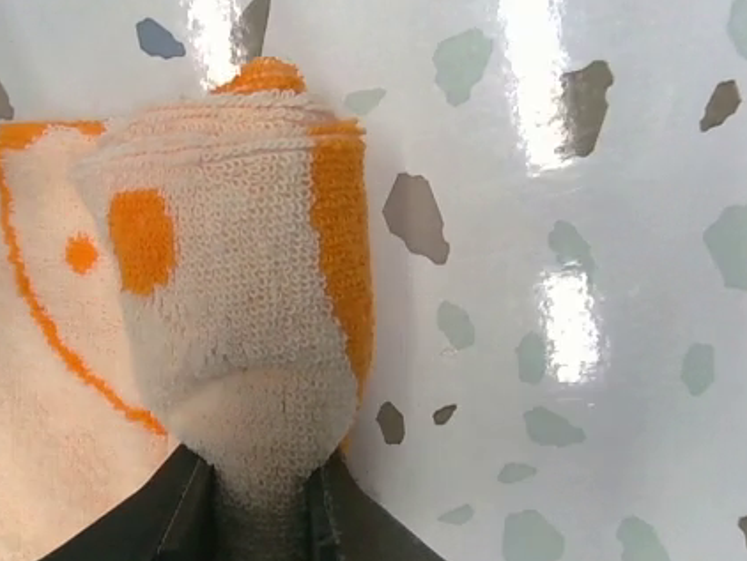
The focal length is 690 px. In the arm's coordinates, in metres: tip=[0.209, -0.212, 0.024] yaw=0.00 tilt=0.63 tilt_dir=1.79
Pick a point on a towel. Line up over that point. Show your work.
Towel: at (151, 292)
Going straight down, the gripper lands at: (265, 445)
Gap right in the picture ≈ -0.016 m
Gap up in the picture ≈ 0.035 m
Picture right, in the arm's axes = (cos(yaw), sin(yaw)) = (cos(0.00), sin(0.00)) = (1.000, 0.000)
Picture up, in the arm's axes = (-sin(yaw), cos(yaw)) = (0.000, 1.000)
Move = gap right × picture right + gap up × picture up = -0.016 × (1.000, 0.000) + 0.035 × (0.000, 1.000) = (-0.016, 0.035) m
New position = tip + move = (0.209, -0.212) + (-0.016, 0.035) = (0.193, -0.177) m
Length of the move = √((-0.016)² + 0.035²) = 0.038 m
Already lined up (within 0.02 m)? 0.038 ≥ 0.02, so no
